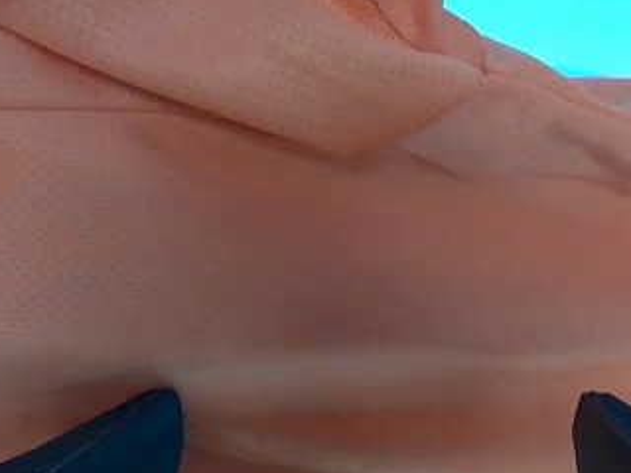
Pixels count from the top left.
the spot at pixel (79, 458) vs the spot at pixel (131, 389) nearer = spot at pixel (79, 458)
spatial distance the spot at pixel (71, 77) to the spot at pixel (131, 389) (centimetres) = 5.4
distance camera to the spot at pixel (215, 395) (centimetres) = 14.4
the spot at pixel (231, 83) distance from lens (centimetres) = 13.3
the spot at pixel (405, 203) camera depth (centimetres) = 14.6
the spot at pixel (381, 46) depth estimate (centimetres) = 13.3
